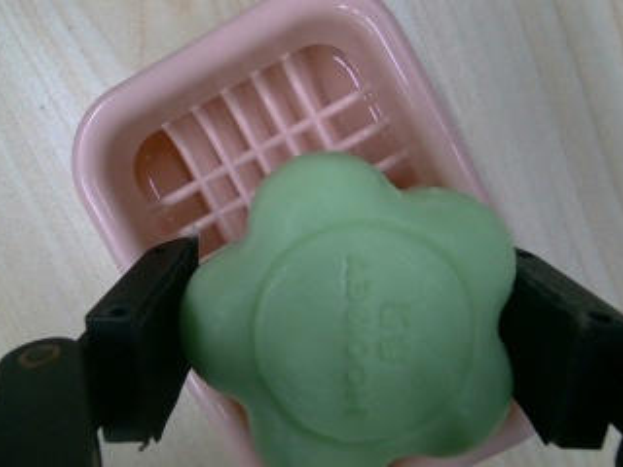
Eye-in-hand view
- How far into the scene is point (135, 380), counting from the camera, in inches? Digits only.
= 2.6
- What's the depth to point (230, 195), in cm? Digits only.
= 11.8
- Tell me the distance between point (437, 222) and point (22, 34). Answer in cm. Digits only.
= 13.5
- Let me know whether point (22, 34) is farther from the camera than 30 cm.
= No.
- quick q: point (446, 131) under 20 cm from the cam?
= Yes.
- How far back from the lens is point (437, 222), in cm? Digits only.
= 7.0
